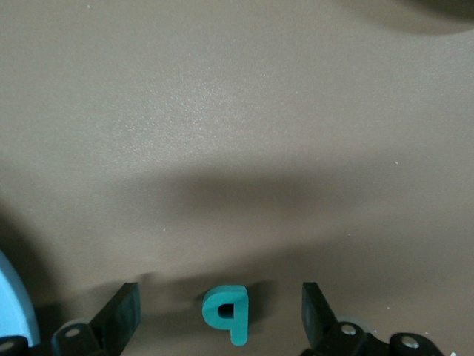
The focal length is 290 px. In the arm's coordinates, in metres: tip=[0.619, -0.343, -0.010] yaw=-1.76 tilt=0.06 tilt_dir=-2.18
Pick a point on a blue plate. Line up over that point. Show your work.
Blue plate: pixel (11, 304)
Going straight down, the gripper lands at: (221, 289)
Offset right in the picture ≈ -0.095 m
Offset up in the picture ≈ 0.011 m (as if seen from straight overhead; perspective puts the point's pixel below the landing spot)
Picture right, in the arm's axes = (cos(yaw), sin(yaw)) = (cos(-1.76), sin(-1.76)) = (-0.188, -0.982)
Picture up, in the arm's axes = (-sin(yaw), cos(yaw)) = (0.982, -0.188)
Move = offset right × picture right + offset up × picture up = -0.095 × (-0.188, -0.982) + 0.011 × (0.982, -0.188) = (0.029, 0.091) m
Goal = tip + move = (0.619, -0.343) + (0.029, 0.091) = (0.648, -0.252) m
Distance to move = √(0.029² + 0.091²) = 0.096 m
Lined up to begin with (within 0.02 m)? 0.096 ≥ 0.02, so no
